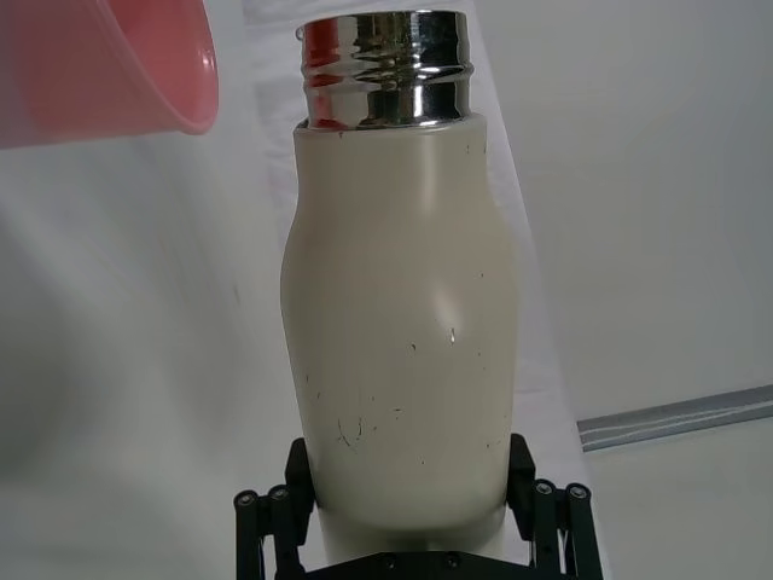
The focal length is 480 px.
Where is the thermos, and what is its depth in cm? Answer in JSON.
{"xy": [399, 328], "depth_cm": 11.9}
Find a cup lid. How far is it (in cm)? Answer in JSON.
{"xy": [122, 73], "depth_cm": 9.0}
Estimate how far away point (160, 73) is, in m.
0.126
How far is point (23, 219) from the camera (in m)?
0.168
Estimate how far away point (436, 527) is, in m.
0.144
